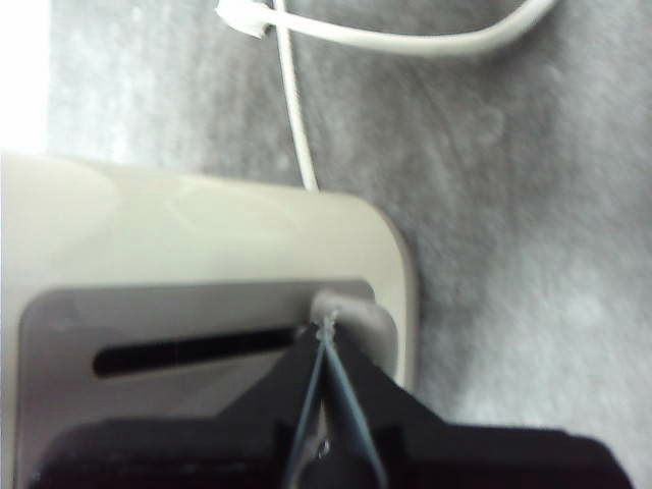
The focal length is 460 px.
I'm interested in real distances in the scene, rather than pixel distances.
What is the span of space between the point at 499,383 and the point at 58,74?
32.81 inches

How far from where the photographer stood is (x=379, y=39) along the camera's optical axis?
8.22 inches

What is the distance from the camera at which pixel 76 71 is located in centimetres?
66.5

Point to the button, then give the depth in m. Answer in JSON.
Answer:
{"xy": [355, 310], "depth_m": 0.149}

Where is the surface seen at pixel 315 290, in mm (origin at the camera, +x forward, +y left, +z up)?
(154, 6, -16)

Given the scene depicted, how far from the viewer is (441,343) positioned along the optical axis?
0.202 metres

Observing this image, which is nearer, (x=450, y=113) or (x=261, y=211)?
(x=261, y=211)

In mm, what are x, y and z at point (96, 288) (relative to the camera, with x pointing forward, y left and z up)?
(109, 56, -11)

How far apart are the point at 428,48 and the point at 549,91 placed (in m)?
0.054

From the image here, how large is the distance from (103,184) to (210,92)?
0.875ft

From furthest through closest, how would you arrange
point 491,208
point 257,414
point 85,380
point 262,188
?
1. point 491,208
2. point 262,188
3. point 85,380
4. point 257,414

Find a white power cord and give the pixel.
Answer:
(295, 121)

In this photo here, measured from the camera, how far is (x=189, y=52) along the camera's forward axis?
396 millimetres

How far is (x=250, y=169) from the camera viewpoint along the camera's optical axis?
1.058 ft

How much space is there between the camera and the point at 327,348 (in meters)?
0.111

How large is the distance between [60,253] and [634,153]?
17.0 centimetres

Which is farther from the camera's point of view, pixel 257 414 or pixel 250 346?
pixel 250 346

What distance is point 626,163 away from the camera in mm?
152

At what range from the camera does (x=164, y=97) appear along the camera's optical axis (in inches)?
17.18
